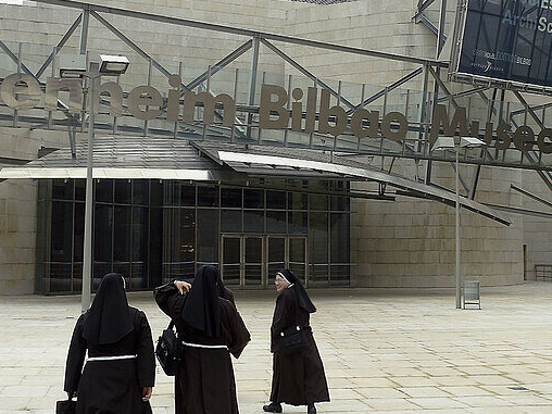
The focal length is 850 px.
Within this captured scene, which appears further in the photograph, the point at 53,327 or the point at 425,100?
the point at 425,100

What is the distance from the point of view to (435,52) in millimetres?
35131

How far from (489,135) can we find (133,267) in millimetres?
13941

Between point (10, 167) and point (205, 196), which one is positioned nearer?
point (10, 167)

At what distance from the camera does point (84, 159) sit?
2591cm

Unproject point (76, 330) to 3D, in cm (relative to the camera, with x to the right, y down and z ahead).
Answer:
(-154, 95, 661)

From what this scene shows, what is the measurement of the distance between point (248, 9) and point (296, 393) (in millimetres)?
33410

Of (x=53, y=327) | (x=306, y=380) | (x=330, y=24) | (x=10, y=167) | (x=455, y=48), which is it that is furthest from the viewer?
(x=330, y=24)

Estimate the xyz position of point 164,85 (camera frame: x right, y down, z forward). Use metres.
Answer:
(-3.85, -4.22, 29.26)

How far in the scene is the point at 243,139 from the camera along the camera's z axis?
2839 centimetres

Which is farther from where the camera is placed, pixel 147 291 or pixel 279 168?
pixel 147 291

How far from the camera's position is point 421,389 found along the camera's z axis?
1122 cm

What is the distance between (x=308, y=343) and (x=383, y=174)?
1835 centimetres

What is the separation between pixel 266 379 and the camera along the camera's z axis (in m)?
12.1

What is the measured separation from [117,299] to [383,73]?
29.3 metres

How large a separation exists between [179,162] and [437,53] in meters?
13.9

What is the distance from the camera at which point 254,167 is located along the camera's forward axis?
23997 mm

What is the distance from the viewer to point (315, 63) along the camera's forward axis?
36.5 metres

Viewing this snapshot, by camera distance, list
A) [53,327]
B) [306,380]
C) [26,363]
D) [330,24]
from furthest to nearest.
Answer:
[330,24] > [53,327] > [26,363] > [306,380]

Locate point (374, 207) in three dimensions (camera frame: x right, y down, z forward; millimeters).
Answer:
(4054, -12, 34778)

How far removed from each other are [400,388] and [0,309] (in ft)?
46.9

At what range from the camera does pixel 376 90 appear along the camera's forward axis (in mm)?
31682

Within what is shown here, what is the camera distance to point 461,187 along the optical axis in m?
34.9
